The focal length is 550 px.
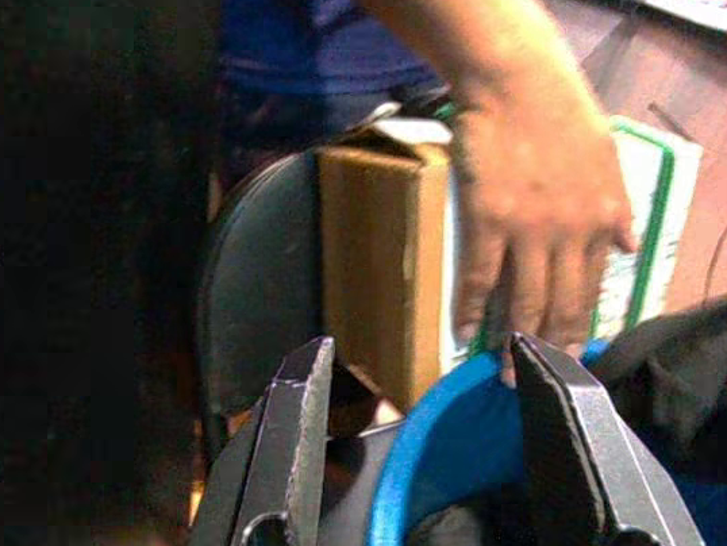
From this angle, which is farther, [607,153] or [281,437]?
[607,153]

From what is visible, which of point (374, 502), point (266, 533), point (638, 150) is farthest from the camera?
point (638, 150)

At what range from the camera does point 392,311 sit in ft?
1.048

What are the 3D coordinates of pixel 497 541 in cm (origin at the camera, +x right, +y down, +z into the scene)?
(8.0, 16.0, 32.2)

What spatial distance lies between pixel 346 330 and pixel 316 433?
295mm

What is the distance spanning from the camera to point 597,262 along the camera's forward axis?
0.281 meters

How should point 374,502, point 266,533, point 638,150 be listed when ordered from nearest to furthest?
point 266,533 < point 374,502 < point 638,150

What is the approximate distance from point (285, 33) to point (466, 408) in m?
0.308

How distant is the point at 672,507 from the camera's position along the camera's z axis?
0.220 ft

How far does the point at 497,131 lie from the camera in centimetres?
26.1

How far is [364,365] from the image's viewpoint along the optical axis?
0.366 m

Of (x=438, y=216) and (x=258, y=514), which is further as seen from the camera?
(x=438, y=216)

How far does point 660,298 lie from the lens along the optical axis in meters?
0.376

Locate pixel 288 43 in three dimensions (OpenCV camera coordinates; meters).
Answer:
(-0.057, -0.176, 0.423)

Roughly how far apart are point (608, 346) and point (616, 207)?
86 mm

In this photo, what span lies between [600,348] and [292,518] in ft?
0.941

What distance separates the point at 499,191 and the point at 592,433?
19.9 cm

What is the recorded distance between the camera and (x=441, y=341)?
31.0 centimetres

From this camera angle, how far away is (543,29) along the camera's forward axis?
0.837 feet

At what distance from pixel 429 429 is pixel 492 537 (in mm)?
118

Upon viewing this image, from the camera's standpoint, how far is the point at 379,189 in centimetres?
30.7

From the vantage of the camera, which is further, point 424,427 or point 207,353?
point 207,353

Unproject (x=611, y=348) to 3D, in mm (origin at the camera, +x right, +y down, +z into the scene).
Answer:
(140, 42, 309)
